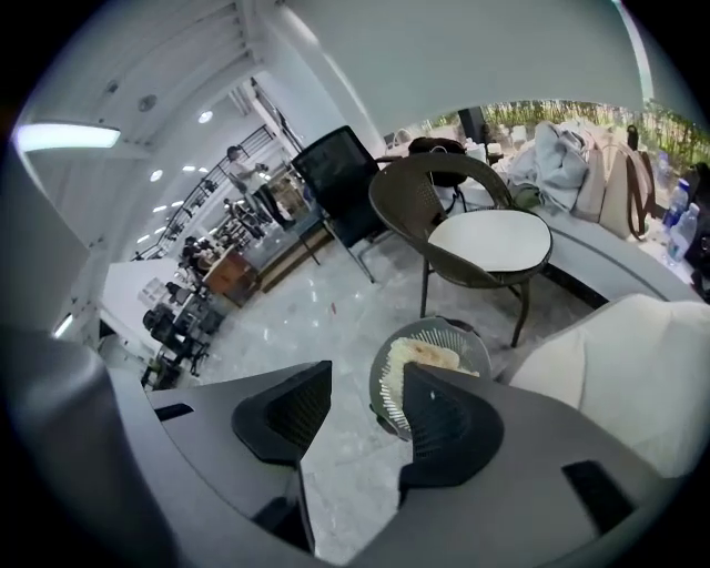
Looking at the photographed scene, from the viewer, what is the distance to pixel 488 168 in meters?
0.46

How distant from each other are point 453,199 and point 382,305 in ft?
2.43

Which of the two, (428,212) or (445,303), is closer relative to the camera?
(428,212)

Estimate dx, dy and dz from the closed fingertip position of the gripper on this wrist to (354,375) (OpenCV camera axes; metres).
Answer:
(-0.036, 0.412, 0.697)

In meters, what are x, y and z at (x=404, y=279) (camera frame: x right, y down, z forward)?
(0.267, -0.040, 1.058)

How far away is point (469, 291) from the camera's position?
2.550 ft

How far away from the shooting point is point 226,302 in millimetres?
2596

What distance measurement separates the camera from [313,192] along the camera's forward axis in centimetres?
100.4

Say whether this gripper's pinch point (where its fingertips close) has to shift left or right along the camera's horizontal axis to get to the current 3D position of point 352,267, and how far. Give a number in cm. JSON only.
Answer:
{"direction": "left", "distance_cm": 8.4}

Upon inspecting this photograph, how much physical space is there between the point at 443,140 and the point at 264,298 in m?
2.40

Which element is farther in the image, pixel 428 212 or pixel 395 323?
pixel 395 323

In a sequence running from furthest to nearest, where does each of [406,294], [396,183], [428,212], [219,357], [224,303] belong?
[224,303] → [219,357] → [406,294] → [428,212] → [396,183]

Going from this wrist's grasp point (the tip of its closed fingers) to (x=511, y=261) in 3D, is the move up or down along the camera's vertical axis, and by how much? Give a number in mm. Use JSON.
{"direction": "up", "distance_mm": 115}

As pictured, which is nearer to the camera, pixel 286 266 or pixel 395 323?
pixel 395 323

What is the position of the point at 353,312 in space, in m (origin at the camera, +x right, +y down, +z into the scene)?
(-0.062, 0.180, 1.100)

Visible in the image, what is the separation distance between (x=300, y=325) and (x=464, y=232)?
1.27 m

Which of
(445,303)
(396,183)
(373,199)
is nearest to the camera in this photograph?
(373,199)

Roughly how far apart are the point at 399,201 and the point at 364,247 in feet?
3.42

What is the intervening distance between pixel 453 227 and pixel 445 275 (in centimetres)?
22.2

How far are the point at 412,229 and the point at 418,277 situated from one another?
526 mm

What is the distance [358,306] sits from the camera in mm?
1107

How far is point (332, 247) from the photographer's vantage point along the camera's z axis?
75.90 inches

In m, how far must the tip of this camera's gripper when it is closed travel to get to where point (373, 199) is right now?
0.43

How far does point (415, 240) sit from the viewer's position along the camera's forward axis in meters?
0.34

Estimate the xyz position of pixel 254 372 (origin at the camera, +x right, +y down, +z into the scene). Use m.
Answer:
(-0.936, 0.754, 1.211)

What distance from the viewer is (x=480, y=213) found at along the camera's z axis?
525 millimetres

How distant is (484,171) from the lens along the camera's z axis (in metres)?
0.48
